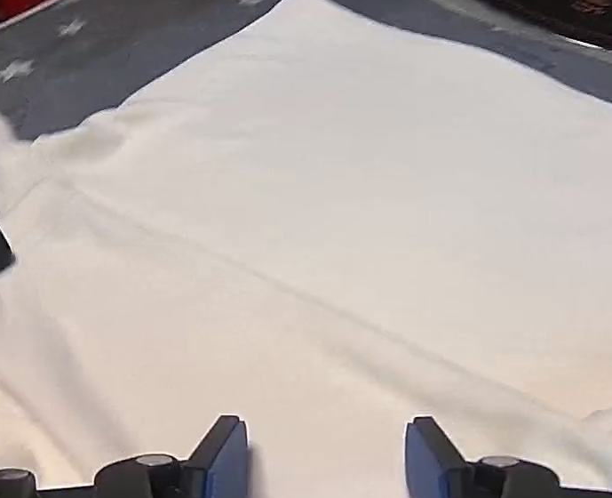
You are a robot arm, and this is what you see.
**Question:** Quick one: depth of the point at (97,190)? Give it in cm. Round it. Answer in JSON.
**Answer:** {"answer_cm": 26}

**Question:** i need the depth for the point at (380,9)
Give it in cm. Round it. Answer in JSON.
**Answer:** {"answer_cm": 41}

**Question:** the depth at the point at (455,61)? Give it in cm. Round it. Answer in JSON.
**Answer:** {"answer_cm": 33}

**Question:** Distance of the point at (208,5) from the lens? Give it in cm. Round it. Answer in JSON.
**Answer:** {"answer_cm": 43}

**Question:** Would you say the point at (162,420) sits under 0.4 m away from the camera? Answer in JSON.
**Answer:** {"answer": true}

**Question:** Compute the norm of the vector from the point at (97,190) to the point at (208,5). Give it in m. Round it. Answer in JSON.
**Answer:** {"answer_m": 0.22}

